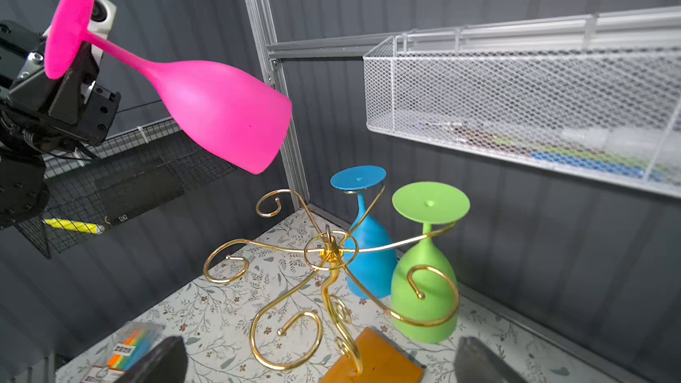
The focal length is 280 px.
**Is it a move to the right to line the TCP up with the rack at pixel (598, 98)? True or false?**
true

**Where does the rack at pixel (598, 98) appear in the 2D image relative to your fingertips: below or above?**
above

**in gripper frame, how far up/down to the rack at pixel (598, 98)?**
up: 1.8 inches

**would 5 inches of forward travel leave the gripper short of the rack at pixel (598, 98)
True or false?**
true

